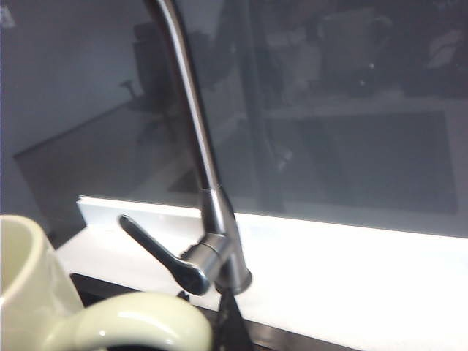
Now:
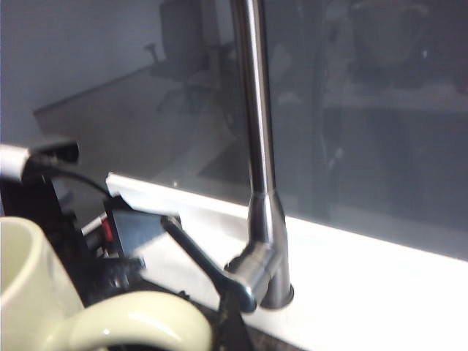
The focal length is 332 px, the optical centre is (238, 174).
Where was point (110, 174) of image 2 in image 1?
[82, 197]
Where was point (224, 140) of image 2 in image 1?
[179, 149]
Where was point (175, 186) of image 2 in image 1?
[142, 199]
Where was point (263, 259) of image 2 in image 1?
[215, 247]
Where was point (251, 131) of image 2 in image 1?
[190, 134]
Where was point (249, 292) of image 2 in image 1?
[202, 275]
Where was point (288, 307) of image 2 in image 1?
[247, 290]
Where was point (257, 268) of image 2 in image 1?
[209, 254]
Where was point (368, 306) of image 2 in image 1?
[317, 283]
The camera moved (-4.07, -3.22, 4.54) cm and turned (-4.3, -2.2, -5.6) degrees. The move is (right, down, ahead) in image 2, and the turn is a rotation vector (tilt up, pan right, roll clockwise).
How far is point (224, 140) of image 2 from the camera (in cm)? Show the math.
Match in image 1: (179, 149)
Lens distortion: small
Corrected for the turn = (179, 149) rotated by (4.3, 2.2, 5.6) degrees = (196, 119)
Disparity in x = 196 − 224 = -28 px
Pixels from centre = 196 − 238 = -42 px
Depth = (focal length × move right − pixels from centre × move ahead) ÷ disparity = (332 × (-4.07) − (-42) × 4.54) ÷ (-28) = (-1351.24 − (-190.68)) ÷ (-28) = -1160.56 ÷ (-28) = 41.4 cm
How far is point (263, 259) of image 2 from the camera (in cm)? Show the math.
Match in image 1: (215, 247)
Lens distortion: small
Corrected for the turn = (215, 247) rotated by (4.3, 2.2, 5.6) degrees = (222, 219)
Disparity in x = 222 − 263 = -41 px
Pixels from centre = 222 − 238 = -16 px
Depth = (focal length × move right − pixels from centre × move ahead) ÷ disparity = (332 × (-4.07) − (-16) × 4.54) ÷ (-41) = (-1351.24 − (-72.64)) ÷ (-41) = -1278.6 ÷ (-41) = 31.2 cm
